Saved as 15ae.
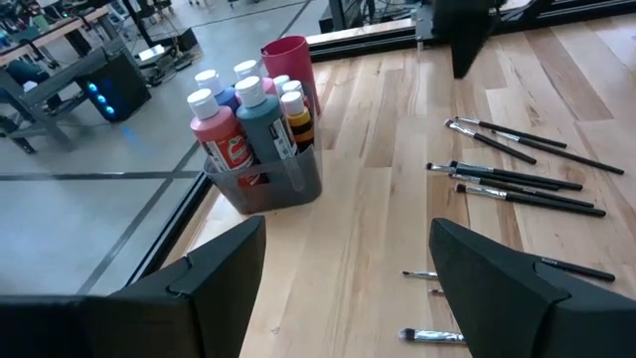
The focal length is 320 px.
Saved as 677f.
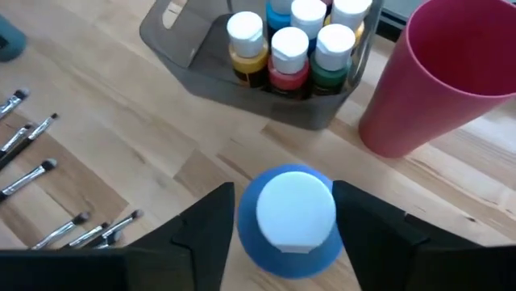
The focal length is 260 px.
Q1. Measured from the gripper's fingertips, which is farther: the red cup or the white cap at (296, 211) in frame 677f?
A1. The red cup

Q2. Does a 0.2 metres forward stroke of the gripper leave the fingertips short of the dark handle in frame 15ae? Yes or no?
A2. Yes

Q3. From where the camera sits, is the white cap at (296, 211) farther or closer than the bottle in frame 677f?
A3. Closer

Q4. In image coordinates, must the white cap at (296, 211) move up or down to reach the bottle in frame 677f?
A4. Up

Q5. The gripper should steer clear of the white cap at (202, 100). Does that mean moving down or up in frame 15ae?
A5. Down

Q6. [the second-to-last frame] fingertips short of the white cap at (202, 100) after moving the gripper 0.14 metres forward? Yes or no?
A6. Yes

